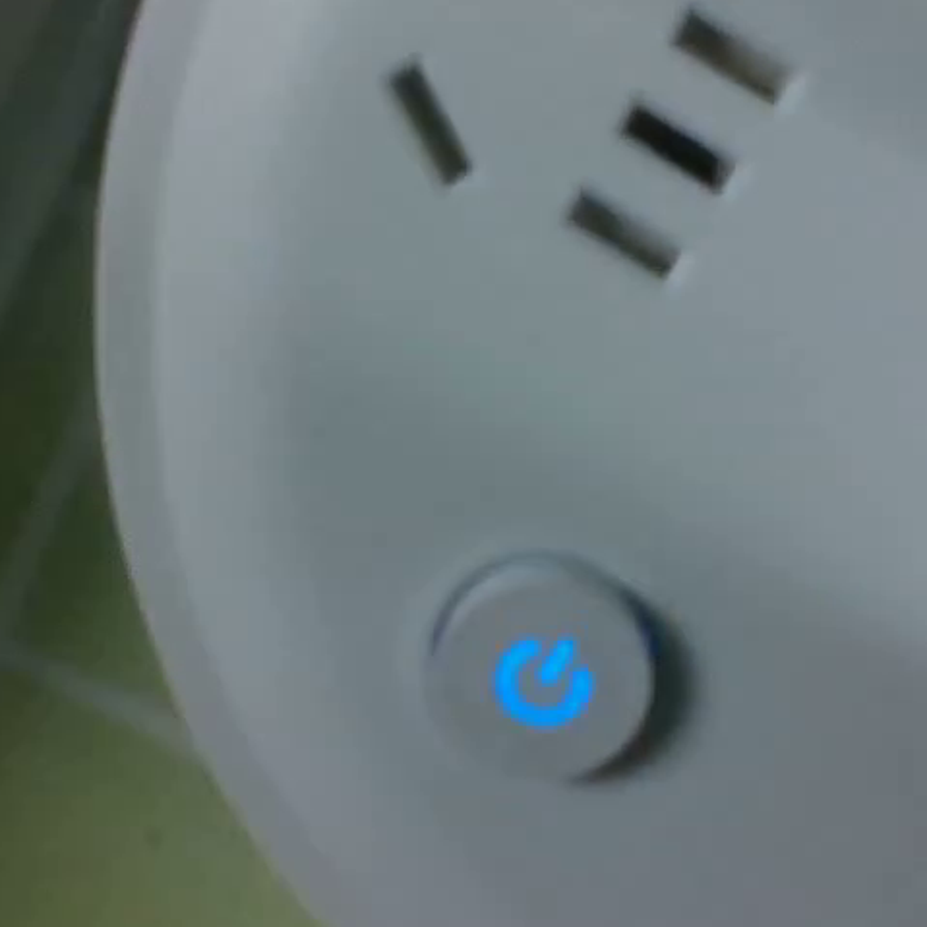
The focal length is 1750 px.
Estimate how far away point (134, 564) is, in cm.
12.6
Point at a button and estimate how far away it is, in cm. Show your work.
Location: (537, 645)
Endpoints: (443, 617), (645, 719)
Span in pixels = sqrt((645 - 443)**2 + (719 - 617)**2) = 226 px
Real span ~ 1.5 cm
Depth = focal length * real span / span in pixels = 1750 * 1.5 / 226 = 11.6 cm
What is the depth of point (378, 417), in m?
0.12
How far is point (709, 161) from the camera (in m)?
0.11
